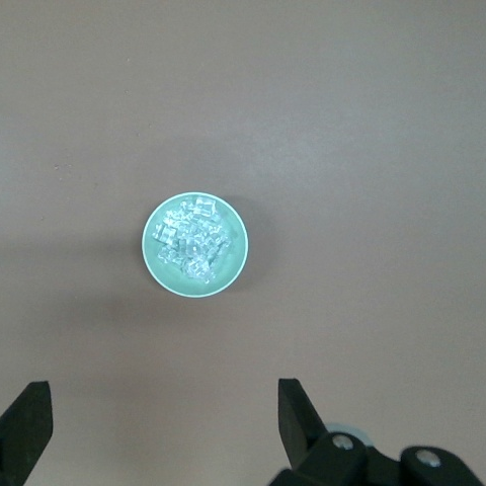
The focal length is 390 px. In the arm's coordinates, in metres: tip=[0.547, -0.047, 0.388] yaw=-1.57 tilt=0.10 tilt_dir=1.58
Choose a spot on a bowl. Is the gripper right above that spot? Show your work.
Bowl: at (235, 265)
Spot straight below the gripper: (207, 257)
Offset right in the picture ~ 0.037 m
Offset up in the picture ~ -0.009 m
Picture right, in the arm's axes = (cos(yaw), sin(yaw)) = (cos(-1.57), sin(-1.57)) = (0.001, -1.000)
Picture up, in the arm's axes = (-sin(yaw), cos(yaw)) = (1.000, 0.001)
Move = offset right * picture right + offset up * picture up = 0.037 * (0.001, -1.000) + (-0.009) * (1.000, 0.001) = (-0.009, -0.037) m
New position = tip + move = (0.547, -0.047) + (-0.009, -0.037) = (0.538, -0.084) m
Distance to move = sqrt((-0.009)**2 + (-0.037)**2) = 0.038 m
Lined up (within 0.02 m)? 0.038 >= 0.02, so no
